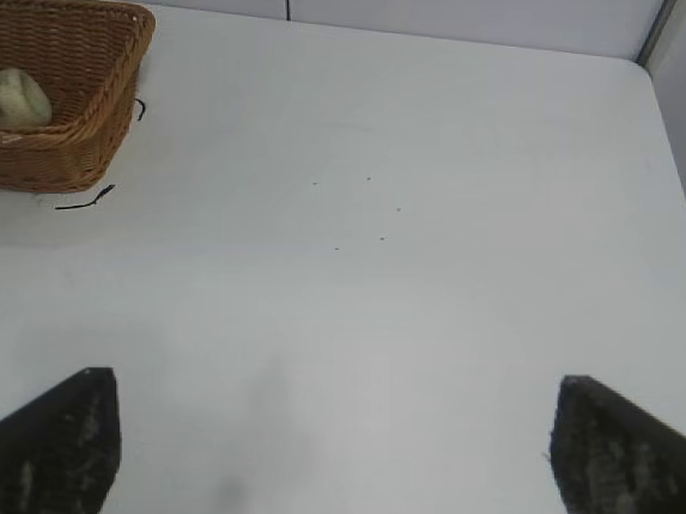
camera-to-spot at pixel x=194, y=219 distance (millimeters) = 493
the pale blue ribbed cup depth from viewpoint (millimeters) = No pale blue ribbed cup visible.
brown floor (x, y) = Brown floor not found.
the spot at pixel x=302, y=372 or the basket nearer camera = spot at pixel x=302, y=372
